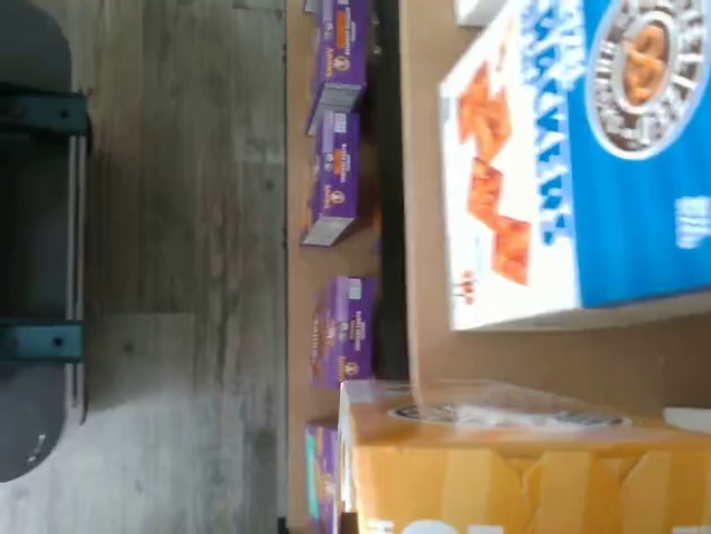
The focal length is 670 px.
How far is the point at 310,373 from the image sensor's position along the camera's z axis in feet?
3.24

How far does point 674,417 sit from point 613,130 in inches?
8.49

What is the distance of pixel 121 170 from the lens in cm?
104.4

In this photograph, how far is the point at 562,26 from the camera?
0.25m

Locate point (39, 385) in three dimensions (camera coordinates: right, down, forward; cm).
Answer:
(-32.6, 10.6, 67.5)

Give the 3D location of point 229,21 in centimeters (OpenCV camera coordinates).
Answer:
(-22.5, -42.7, 112.1)

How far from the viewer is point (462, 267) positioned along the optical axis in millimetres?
345

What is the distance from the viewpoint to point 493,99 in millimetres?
306

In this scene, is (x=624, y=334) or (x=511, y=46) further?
(x=624, y=334)

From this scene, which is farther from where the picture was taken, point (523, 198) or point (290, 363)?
point (290, 363)

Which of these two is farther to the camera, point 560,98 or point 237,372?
point 237,372

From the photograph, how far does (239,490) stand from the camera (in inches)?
39.67

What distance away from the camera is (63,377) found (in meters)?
0.68

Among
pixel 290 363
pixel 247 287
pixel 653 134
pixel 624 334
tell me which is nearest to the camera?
pixel 653 134

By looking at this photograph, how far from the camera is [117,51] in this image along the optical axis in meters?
1.07

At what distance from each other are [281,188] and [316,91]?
0.22 m

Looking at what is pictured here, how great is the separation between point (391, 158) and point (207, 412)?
2.337ft

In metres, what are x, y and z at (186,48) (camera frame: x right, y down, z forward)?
(-0.292, -0.375, 1.098)

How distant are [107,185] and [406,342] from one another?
0.80 metres

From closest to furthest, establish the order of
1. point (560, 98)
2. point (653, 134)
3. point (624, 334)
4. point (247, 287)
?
point (653, 134) < point (560, 98) < point (624, 334) < point (247, 287)

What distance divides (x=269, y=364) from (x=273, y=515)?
8.85 inches

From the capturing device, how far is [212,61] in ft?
3.62

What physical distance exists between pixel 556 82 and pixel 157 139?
3.006 feet
